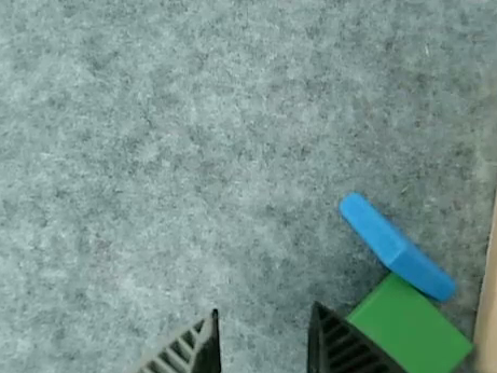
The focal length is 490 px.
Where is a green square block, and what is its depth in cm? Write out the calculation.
Pixel: (394, 316)
Endpoints: (370, 293), (453, 369)
Apparent size = √((453 - 370)² + (369 - 293)²) = 113 px
Actual size ≈ 3.6 cm
Distance from the camera = focal length × actual size / apparent size = 490 × 3.6 / 113 = 15.6 cm
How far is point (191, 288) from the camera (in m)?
0.17
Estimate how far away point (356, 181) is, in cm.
17.4
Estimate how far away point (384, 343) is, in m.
0.16
